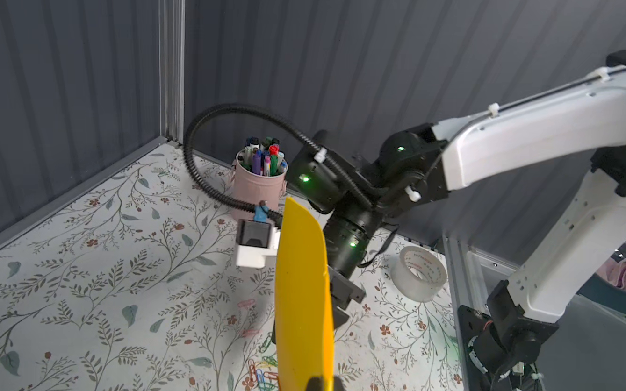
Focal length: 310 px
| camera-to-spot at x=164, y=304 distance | 45.1 centimeters |
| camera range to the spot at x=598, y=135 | 29.7 centimeters |
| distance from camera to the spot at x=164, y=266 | 50.0 centimeters |
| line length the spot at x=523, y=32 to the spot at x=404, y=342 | 53.9 centimeters |
